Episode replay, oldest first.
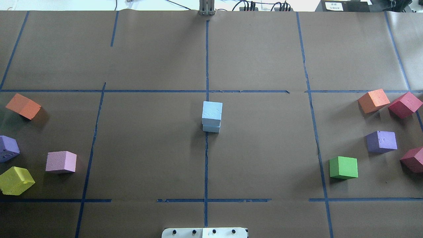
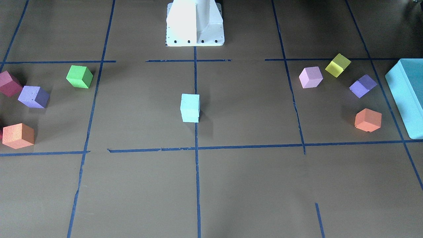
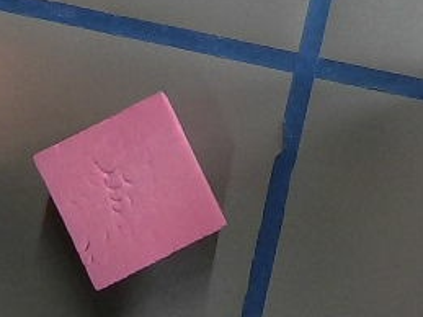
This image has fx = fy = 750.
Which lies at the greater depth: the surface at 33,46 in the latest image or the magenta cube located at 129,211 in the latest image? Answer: surface at 33,46 in the latest image
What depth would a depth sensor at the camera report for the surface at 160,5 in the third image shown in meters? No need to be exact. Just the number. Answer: 0.36
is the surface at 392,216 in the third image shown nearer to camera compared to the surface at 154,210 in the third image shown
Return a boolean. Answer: False
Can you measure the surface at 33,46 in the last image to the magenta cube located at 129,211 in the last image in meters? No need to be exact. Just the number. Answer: 0.11
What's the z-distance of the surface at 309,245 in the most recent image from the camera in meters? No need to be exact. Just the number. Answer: 0.37
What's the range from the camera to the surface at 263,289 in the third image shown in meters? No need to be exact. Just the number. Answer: 0.37
